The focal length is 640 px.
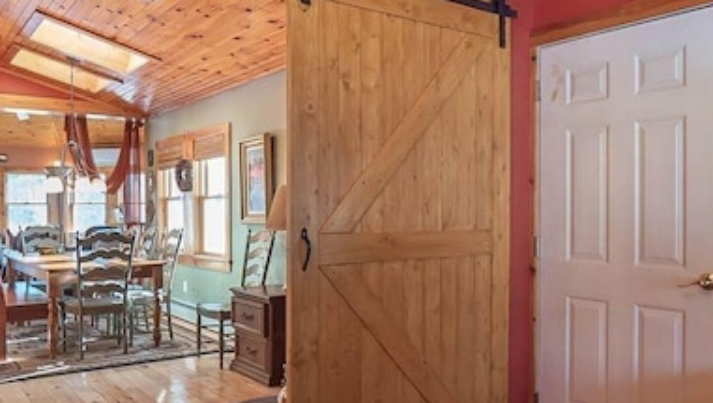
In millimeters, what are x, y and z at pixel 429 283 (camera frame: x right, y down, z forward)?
(330, 373, 2876)

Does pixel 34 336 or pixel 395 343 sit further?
pixel 34 336

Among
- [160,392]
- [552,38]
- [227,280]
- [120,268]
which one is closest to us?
[552,38]

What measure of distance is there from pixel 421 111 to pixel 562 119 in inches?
31.8

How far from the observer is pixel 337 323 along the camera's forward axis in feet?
8.45

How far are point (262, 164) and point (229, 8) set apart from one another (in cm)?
170

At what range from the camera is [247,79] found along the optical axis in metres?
6.02

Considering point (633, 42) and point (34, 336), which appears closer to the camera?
point (633, 42)

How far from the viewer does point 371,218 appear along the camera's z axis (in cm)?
269

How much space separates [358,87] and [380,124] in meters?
0.19

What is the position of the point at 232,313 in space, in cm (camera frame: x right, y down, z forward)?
(-95, 87, 490)

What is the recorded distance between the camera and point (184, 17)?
4.70 m

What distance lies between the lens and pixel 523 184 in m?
3.30

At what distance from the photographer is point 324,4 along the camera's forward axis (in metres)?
2.55

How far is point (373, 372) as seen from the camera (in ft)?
8.79

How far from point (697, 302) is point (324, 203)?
5.35ft

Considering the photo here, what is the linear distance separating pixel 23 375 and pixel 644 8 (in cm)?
474

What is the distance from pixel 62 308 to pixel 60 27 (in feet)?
8.11

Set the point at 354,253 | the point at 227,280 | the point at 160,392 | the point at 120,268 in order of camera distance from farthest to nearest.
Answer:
the point at 227,280 > the point at 120,268 > the point at 160,392 > the point at 354,253

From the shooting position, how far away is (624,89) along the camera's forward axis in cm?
294

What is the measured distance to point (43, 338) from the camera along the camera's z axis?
239 inches

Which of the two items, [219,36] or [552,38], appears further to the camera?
[219,36]

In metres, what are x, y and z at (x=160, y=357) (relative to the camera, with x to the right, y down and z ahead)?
(-1.64, 1.30, 5.32)
